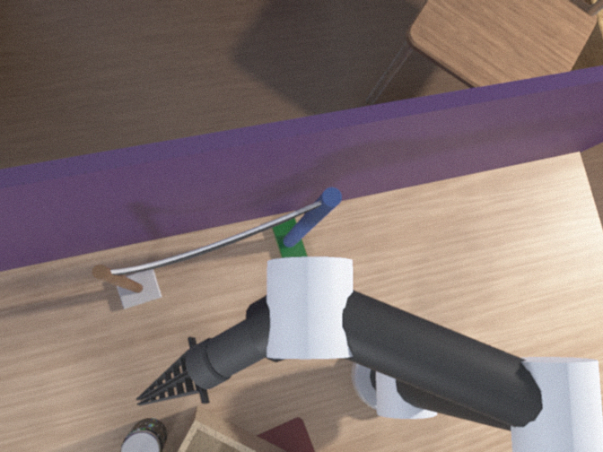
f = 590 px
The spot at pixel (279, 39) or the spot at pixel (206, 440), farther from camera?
spot at pixel (279, 39)
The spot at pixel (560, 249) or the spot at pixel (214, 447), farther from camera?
spot at pixel (560, 249)
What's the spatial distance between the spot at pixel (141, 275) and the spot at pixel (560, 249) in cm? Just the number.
89.8
